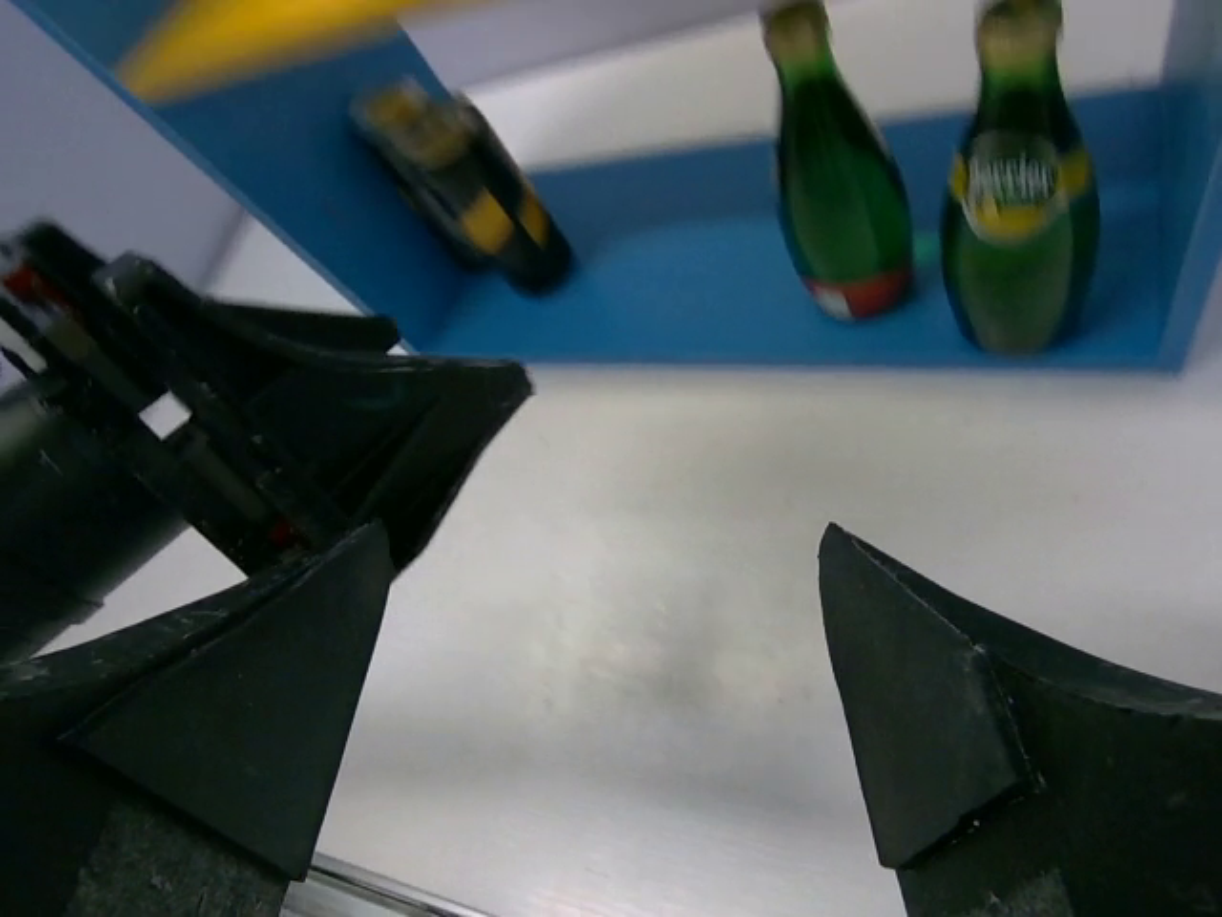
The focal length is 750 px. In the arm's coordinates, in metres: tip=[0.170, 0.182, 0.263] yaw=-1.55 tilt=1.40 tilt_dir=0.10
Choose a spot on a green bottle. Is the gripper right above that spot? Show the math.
Green bottle: at (846, 220)
Going straight down, the gripper lands at: (850, 738)
Error right in the image ≈ 0.047 m
Error up in the image ≈ 0.236 m
Image right, in the arm's axes = (cos(yaw), sin(yaw)) = (cos(-1.55), sin(-1.55)) = (0.021, -1.000)
Image up, in the arm's axes = (-sin(yaw), cos(yaw)) = (1.000, 0.021)
Move = error right * image right + error up * image up = 0.047 * (0.021, -1.000) + 0.236 * (1.000, 0.021) = (0.237, -0.042) m
Goal = tip + move = (0.170, 0.182) + (0.237, -0.042) = (0.407, 0.140) m
Length of the move = sqrt(0.237^2 + (-0.042)^2) = 0.241 m
Lined up (within 0.02 m)? 0.241 >= 0.02, so no
